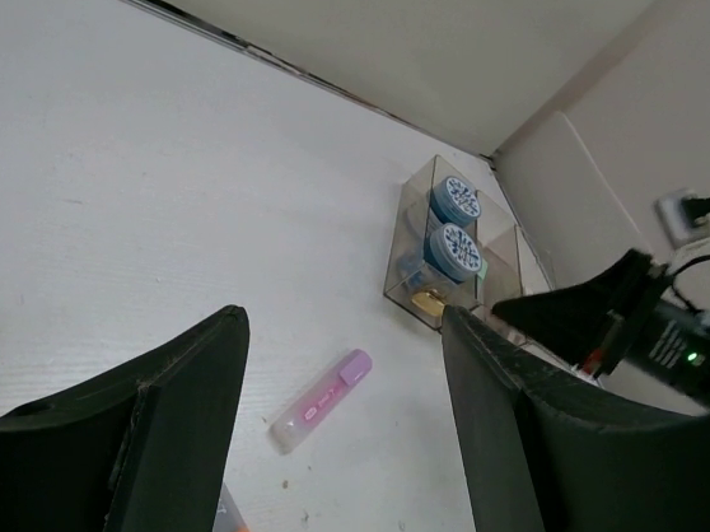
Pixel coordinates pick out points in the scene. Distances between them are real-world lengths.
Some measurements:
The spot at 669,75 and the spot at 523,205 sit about 12.3 inches from each other.
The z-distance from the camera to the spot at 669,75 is 30.4 inches.
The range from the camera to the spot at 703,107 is 28.9 inches.
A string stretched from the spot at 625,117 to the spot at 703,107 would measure 4.5 inches.
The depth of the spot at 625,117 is 32.4 inches.
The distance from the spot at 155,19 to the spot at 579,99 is 28.4 inches.
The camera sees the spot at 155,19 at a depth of 21.1 inches.
